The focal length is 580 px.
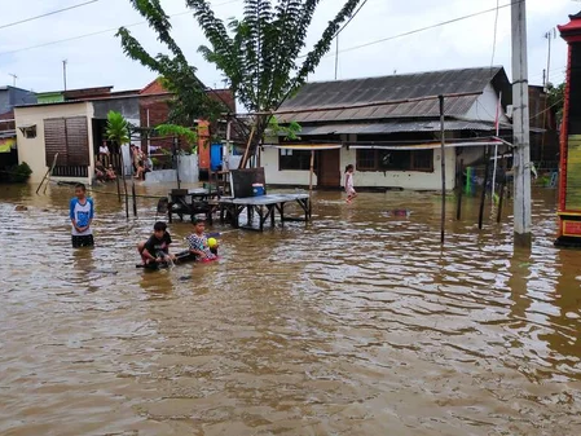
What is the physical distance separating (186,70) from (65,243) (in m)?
6.15

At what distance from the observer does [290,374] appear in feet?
17.4

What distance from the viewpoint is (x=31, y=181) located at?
3009 centimetres

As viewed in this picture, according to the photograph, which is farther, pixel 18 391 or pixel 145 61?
pixel 145 61

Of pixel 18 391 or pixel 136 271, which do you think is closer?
pixel 18 391

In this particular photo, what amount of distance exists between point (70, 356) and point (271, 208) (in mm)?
8626

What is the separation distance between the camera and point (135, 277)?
359 inches

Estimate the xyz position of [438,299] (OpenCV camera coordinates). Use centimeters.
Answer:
(196, 109, 781)

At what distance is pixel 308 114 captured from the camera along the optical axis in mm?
24762

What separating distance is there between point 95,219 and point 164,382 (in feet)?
39.9

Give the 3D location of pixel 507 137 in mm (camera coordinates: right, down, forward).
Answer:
(8338, -3086, 22676)

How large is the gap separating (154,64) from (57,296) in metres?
9.22

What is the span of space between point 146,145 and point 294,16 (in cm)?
1591

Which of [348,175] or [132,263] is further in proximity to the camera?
[348,175]

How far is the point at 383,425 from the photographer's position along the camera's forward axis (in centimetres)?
442

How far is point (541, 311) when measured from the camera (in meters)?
7.31

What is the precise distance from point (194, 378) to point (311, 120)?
65.2 feet

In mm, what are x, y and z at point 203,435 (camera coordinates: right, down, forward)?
(-641, 1605, 4238)

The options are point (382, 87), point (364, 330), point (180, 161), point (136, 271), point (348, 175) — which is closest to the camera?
point (364, 330)

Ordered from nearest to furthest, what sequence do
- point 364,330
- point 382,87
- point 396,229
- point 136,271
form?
1. point 364,330
2. point 136,271
3. point 396,229
4. point 382,87

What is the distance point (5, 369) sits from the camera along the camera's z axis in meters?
5.43

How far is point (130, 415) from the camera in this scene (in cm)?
451

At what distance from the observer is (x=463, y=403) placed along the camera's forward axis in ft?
15.7
